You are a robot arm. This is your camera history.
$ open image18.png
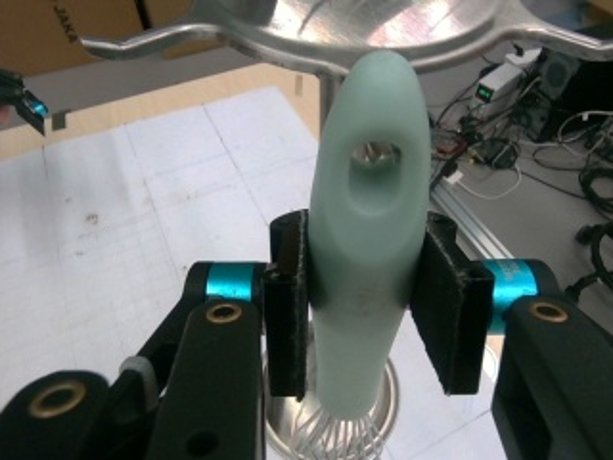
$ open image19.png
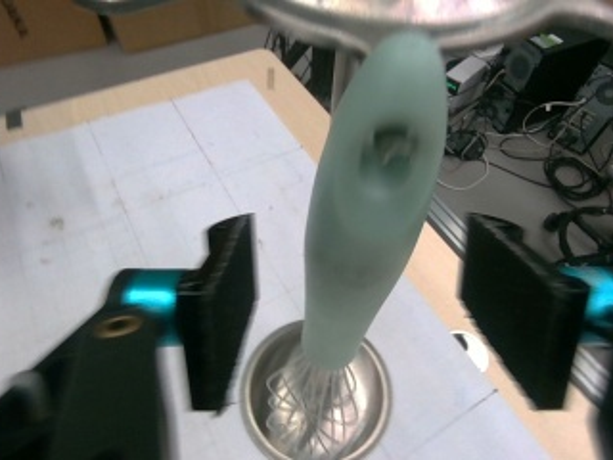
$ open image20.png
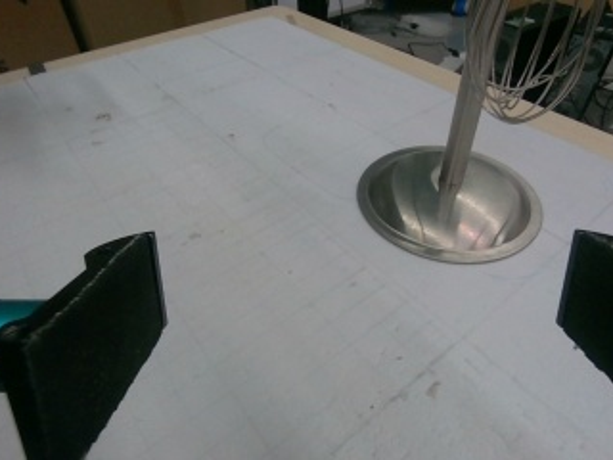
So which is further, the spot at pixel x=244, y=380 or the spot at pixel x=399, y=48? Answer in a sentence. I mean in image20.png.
Between the spot at pixel x=399, y=48 and the spot at pixel x=244, y=380, the one that lies farther from the camera is the spot at pixel x=399, y=48.
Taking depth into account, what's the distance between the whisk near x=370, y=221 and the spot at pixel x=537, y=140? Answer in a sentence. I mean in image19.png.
In the real scene, the whisk near x=370, y=221 and the spot at pixel x=537, y=140 are separated by 1813 mm, point to point.
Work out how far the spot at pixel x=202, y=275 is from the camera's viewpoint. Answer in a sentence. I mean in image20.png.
The distance from the camera to the spot at pixel x=202, y=275 comes out to 293 mm.
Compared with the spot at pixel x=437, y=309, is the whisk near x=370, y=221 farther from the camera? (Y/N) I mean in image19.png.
N
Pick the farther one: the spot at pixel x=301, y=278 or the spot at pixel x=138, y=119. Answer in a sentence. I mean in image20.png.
Of the two, the spot at pixel x=301, y=278 and the spot at pixel x=138, y=119, the farther is the spot at pixel x=138, y=119.
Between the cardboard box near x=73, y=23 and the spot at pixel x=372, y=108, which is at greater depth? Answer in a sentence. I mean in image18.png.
Looking at the cardboard box near x=73, y=23 and the spot at pixel x=372, y=108, the one further back is the cardboard box near x=73, y=23.
